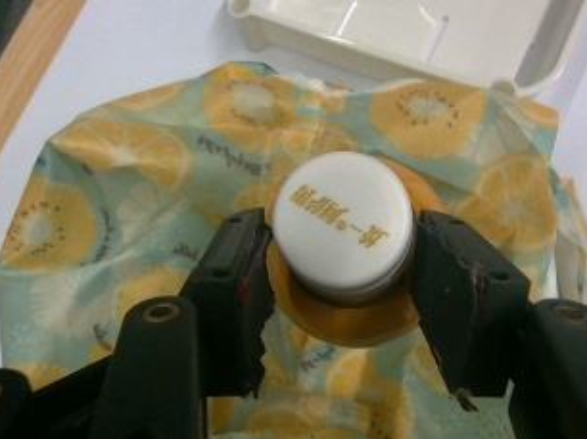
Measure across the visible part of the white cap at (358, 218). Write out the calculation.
Actual span: about 2.6 cm
Edge pixels: (284, 256), (407, 194)
Span in the image = sqrt((407 - 284)^2 + (256 - 194)^2) = 138 px
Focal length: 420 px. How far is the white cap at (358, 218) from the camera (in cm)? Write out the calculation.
Depth = focal length * actual span / span in the image = 420 * 2.6 / 138 = 7.9 cm
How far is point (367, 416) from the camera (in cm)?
21.1
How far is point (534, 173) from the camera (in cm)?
17.1
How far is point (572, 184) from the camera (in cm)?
21.2
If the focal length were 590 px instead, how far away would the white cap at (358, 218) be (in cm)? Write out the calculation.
Depth = focal length * actual span / span in the image = 590 * 2.6 / 138 = 11.1 cm
